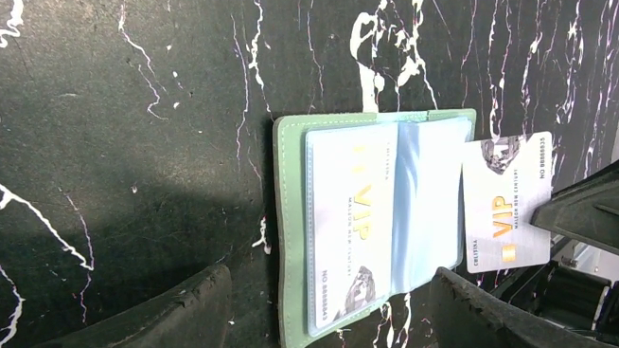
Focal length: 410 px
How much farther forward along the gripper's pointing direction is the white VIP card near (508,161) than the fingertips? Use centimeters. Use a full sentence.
To be level with the white VIP card near (508,161), the gripper must still advance 10.3 centimeters.
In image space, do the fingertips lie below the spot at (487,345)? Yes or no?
No.
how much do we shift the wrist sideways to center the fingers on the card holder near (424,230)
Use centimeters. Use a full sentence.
I need to move sideways to line up with the card holder near (424,230), and the move is 5.3 centimeters right.
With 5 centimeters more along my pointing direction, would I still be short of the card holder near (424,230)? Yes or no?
Yes.
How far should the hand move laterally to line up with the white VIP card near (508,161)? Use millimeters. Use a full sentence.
To be in line with the white VIP card near (508,161), the fingertips should slide 106 millimeters right.
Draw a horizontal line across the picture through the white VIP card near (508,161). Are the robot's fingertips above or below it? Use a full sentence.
In the picture, the robot's fingertips are below the white VIP card near (508,161).
